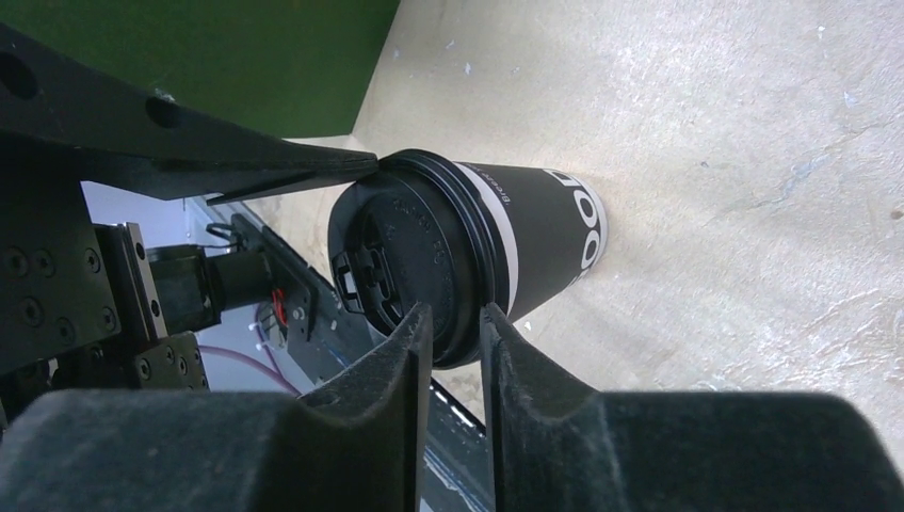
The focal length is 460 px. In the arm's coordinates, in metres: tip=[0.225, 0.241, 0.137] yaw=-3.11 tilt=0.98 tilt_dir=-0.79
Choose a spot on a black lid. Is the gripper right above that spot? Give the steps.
Black lid: at (403, 266)
Where the gripper would land: (517, 290)
Offset right in the image ≈ -0.031 m
Offset up in the image ≈ 0.009 m
Image right, in the arm's axes = (cos(yaw), sin(yaw)) = (cos(-3.11), sin(-3.11)) = (-1.000, -0.032)
Image up, in the arm's axes = (-sin(yaw), cos(yaw)) = (0.032, -1.000)
Move = offset right * image right + offset up * image up = -0.031 * (-1.000, -0.032) + 0.009 * (0.032, -1.000) = (0.031, -0.008) m
Goal = tip + move = (0.225, 0.241) + (0.031, -0.008) = (0.256, 0.233) m
Length of the move = sqrt(0.031^2 + (-0.008)^2) = 0.032 m
Lined up (within 0.02 m)? 0.032 >= 0.02, so no
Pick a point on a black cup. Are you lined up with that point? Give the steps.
Black cup: at (459, 237)
Where the gripper would land: (517, 290)
Offset right in the image ≈ -0.006 m
Offset up in the image ≈ 0.022 m
Image right, in the arm's axes = (cos(yaw), sin(yaw)) = (cos(-3.11), sin(-3.11)) = (-1.000, -0.032)
Image up, in the arm's axes = (-sin(yaw), cos(yaw)) = (0.032, -1.000)
Move = offset right * image right + offset up * image up = -0.006 * (-1.000, -0.032) + 0.022 * (0.032, -1.000) = (0.007, -0.022) m
Goal = tip + move = (0.225, 0.241) + (0.007, -0.022) = (0.232, 0.219) m
Length of the move = sqrt(0.007^2 + (-0.022)^2) = 0.023 m
Lined up (within 0.02 m)? 0.023 >= 0.02, so no
